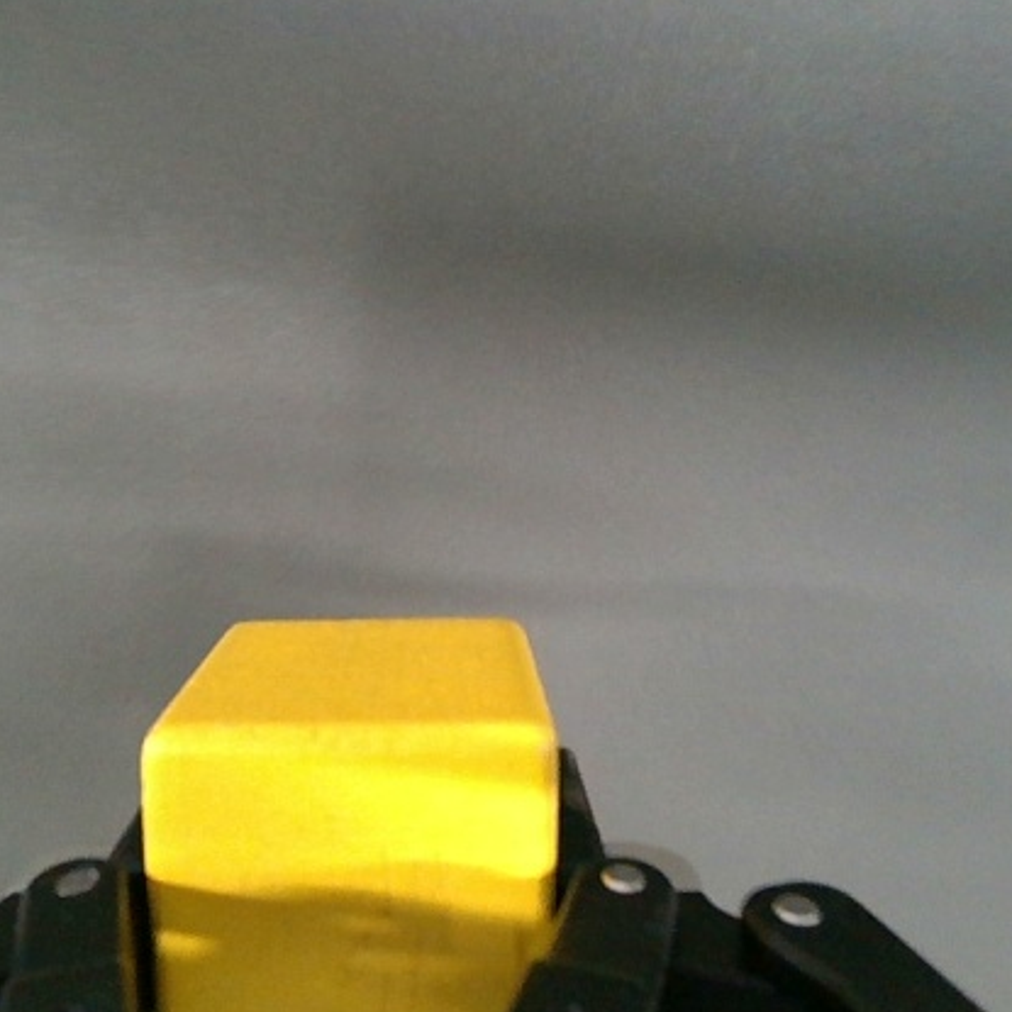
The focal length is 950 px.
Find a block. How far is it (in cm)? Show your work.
Position in the image: (352, 771)
Endpoints: (147, 838), (554, 838)
Apparent size = 554 − 147 = 407 px
True size ≈ 4.8 cm
Distance from the camera = focal length × true size ÷ apparent size = 950 × 4.8 ÷ 407 = 11.2 cm
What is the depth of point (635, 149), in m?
0.286
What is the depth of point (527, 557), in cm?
30.9
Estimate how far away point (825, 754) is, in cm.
31.7
